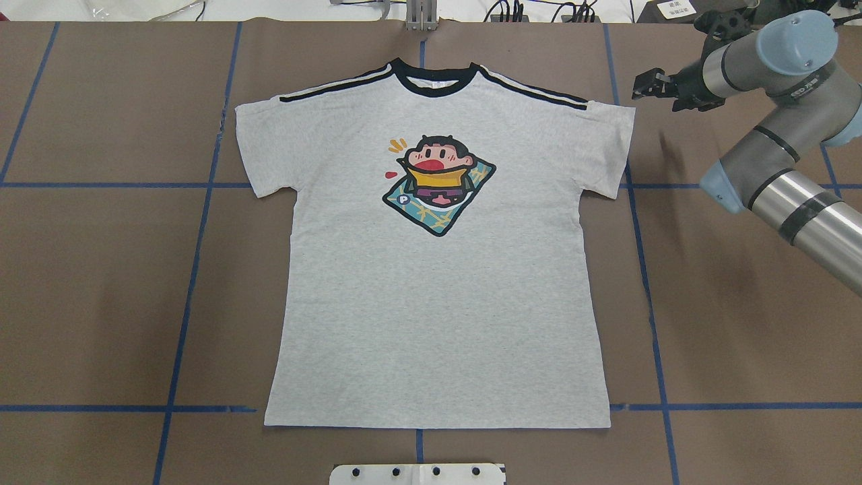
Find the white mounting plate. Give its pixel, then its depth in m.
(379, 473), 0.708 m
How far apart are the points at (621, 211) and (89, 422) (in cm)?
97.0
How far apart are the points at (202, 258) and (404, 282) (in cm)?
36.6
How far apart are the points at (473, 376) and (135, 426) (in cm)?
53.9
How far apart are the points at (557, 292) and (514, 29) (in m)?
0.595
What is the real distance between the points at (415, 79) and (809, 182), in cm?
69.5
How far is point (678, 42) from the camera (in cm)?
103.0
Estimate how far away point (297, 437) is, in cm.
73.8
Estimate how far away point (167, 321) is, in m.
0.802
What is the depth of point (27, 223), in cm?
85.8
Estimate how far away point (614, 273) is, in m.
0.843
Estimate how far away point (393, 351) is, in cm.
78.7
